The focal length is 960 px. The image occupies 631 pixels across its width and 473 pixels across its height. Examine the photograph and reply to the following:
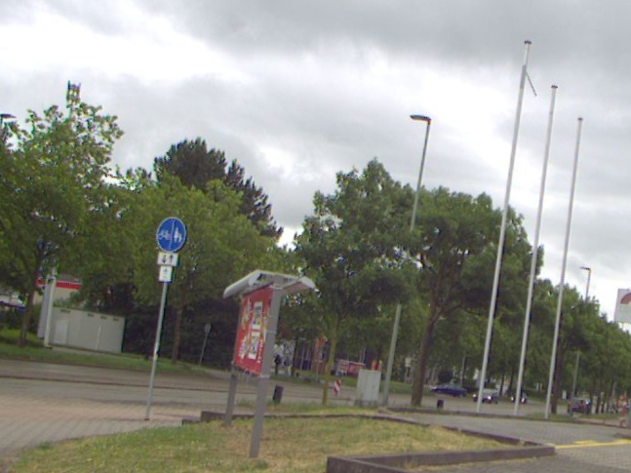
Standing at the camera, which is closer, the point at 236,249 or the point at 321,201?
the point at 321,201

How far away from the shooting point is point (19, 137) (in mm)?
47882

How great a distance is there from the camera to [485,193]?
126ft

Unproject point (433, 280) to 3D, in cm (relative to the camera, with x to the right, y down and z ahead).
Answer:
(469, 168, 3799)

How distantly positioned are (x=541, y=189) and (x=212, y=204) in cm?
3809

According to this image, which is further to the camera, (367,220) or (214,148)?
(214,148)

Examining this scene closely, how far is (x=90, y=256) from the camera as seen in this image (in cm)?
4748

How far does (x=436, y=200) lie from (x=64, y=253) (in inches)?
705

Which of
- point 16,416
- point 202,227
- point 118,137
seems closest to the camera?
point 16,416

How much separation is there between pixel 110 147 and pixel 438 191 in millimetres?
18507

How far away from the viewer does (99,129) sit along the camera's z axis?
4875cm

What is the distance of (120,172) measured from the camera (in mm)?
51207

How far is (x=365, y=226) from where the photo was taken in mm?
30435

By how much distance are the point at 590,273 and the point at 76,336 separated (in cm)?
3612

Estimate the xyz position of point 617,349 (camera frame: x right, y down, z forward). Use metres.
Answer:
(18.81, 6.69, 58.56)

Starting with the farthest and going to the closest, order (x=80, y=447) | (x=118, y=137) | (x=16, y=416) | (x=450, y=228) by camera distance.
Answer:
(x=118, y=137)
(x=450, y=228)
(x=16, y=416)
(x=80, y=447)

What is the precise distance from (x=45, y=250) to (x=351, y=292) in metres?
24.6

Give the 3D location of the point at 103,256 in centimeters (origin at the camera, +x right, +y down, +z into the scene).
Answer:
(-1067, 104, 4978)

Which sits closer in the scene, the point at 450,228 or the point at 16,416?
the point at 16,416

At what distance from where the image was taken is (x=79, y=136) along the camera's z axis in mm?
48738

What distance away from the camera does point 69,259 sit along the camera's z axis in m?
45.4

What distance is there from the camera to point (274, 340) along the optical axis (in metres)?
8.63

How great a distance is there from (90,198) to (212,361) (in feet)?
94.7
